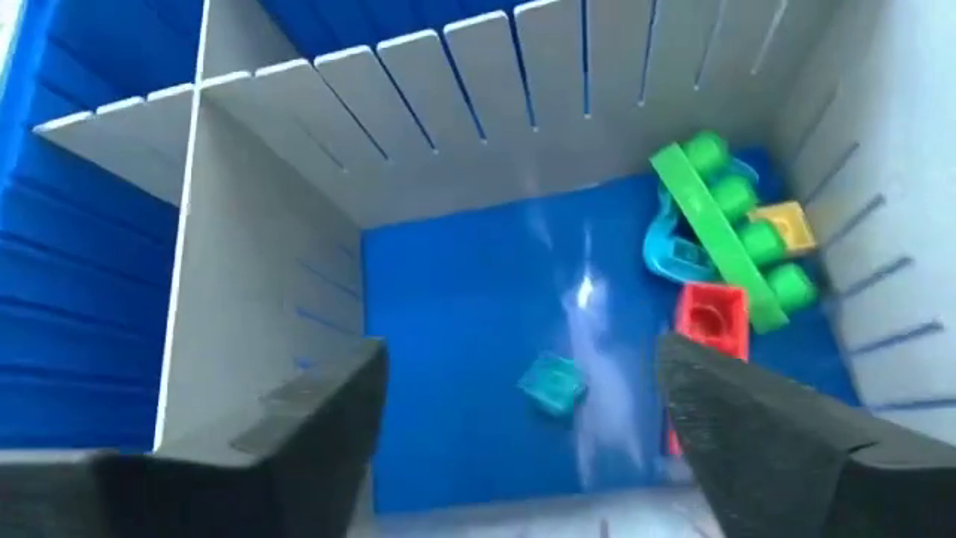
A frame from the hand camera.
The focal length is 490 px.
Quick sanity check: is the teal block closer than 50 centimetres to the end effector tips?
yep

